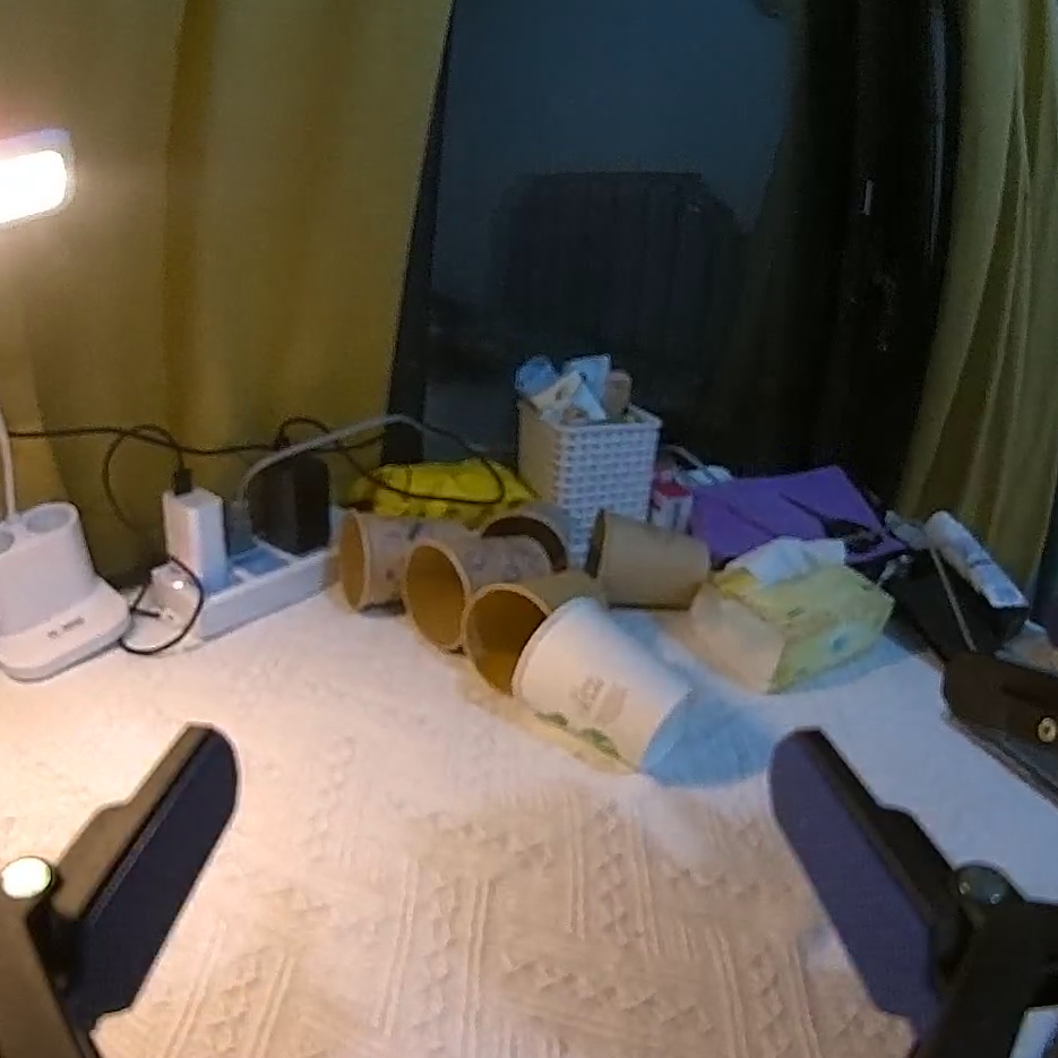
[request] i wonder if the white paper cup seen at (588,677) is wider than 10 cm
[reply] no
[request] In the real world, how long is the white paper cup seen at (588,677)? Give it in centimetres.
[reply] 9.2 cm
[request] Who's closer to the camera, the white textured cloth or the white paper cup seen at (588,677)?
[reply] the white textured cloth
[request] Which one is less deep in the scene, the white basket or the desk lamp?
[reply] the desk lamp
